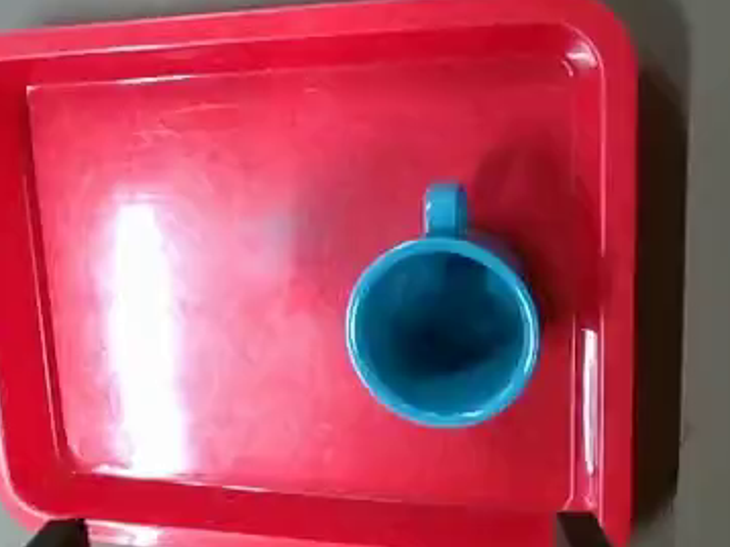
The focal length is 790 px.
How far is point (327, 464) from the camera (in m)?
0.406
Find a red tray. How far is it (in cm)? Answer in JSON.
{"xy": [188, 303], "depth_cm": 41.1}
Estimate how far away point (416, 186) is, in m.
0.370
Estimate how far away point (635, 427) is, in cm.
36.5
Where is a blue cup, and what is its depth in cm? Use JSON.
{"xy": [439, 329], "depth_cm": 37.2}
